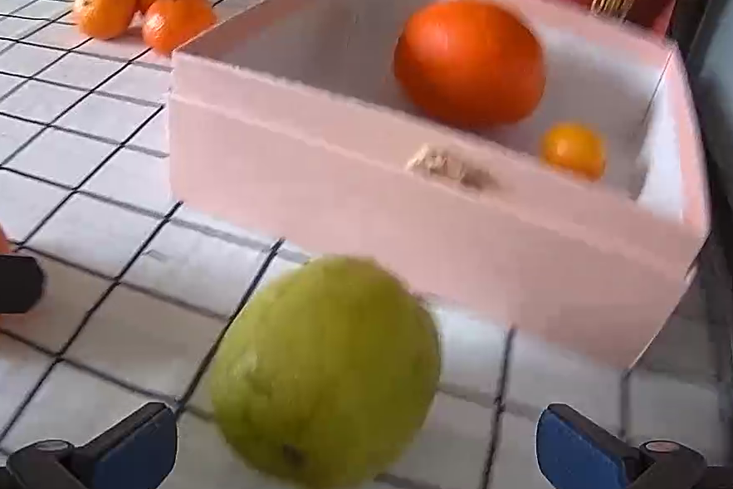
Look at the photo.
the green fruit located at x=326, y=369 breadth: 52 millimetres
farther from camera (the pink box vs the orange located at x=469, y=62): the orange
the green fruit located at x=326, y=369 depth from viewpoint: 137 millimetres
